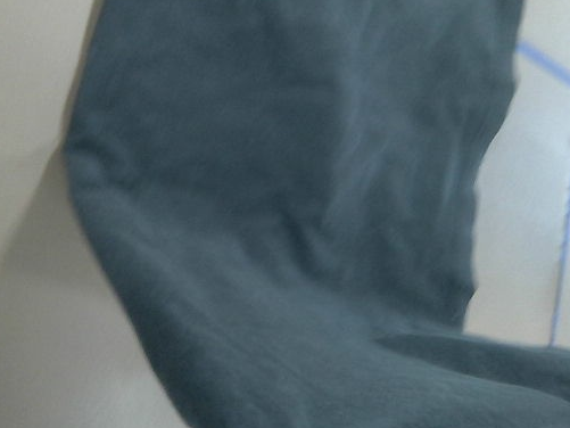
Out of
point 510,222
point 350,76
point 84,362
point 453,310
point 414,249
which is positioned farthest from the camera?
point 510,222

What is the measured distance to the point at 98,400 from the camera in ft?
0.980

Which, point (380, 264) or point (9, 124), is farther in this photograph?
point (380, 264)

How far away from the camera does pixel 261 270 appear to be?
13.40 inches

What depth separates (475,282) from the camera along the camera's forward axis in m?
0.485

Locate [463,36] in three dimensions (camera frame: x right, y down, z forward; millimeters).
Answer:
(157, -156, 478)

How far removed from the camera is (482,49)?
49.4 cm

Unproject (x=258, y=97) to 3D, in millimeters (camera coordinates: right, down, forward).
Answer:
(-17, -77, 352)

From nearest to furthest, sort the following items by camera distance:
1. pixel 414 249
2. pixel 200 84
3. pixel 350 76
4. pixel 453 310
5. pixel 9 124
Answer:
1. pixel 9 124
2. pixel 200 84
3. pixel 350 76
4. pixel 414 249
5. pixel 453 310

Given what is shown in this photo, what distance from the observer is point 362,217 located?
40.4 cm

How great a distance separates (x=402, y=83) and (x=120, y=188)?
0.249 m

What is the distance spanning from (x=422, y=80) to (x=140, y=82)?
0.247m

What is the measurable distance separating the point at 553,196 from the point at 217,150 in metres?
0.428

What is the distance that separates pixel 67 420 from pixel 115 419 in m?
0.028

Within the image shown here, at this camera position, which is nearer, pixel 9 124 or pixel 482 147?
pixel 9 124

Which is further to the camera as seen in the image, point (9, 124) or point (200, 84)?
point (200, 84)

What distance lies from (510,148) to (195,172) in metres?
0.357

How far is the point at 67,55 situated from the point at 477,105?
13.89 inches

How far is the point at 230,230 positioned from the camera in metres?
0.337

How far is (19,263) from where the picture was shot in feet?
0.896

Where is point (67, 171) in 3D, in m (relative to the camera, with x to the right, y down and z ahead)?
(-0.117, -0.023, 0.281)

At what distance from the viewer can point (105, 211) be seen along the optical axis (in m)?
0.284

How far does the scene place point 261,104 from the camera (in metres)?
0.352
